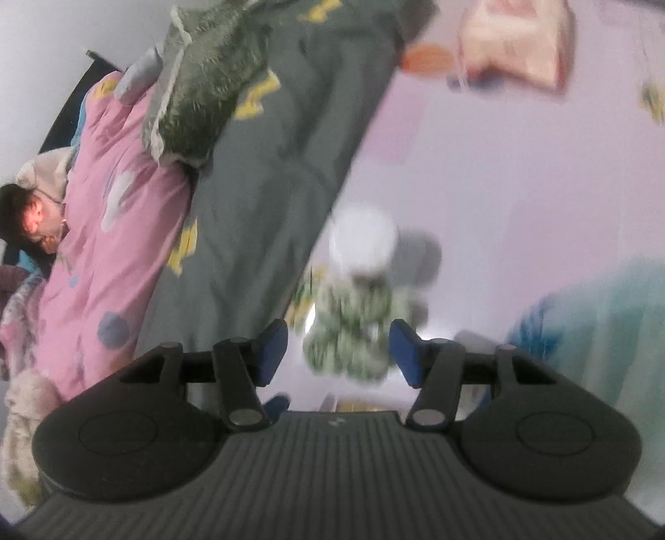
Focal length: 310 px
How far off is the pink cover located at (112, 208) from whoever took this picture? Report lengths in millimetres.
358
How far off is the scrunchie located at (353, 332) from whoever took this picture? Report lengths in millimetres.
227
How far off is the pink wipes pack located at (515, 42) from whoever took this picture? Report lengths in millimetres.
202
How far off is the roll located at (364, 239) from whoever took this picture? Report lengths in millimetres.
212
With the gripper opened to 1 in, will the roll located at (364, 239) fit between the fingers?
No
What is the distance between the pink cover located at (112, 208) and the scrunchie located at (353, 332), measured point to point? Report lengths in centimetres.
38.3
